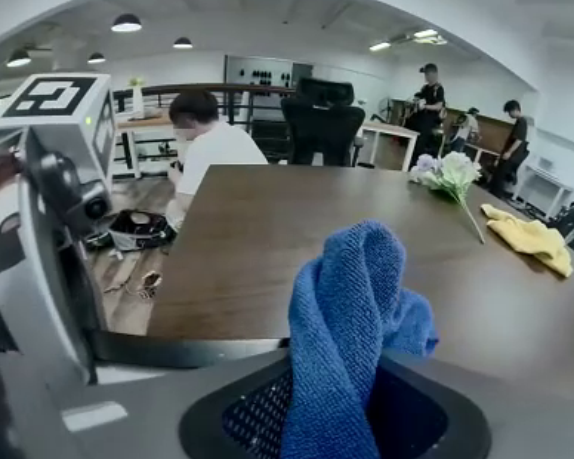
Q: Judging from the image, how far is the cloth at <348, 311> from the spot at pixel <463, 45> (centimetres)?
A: 401.9
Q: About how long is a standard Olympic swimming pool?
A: 50 metres
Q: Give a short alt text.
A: Gripper with cloth at a wooden table
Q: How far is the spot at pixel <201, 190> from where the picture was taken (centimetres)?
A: 39.6
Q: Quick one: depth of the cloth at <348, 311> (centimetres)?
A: 7.9
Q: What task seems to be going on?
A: A gripper seems to be handling a blue cloth at a table, perhaps to wipe or fold it.
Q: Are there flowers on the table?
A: Yes, there are.
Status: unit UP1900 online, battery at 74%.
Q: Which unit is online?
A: UP1900
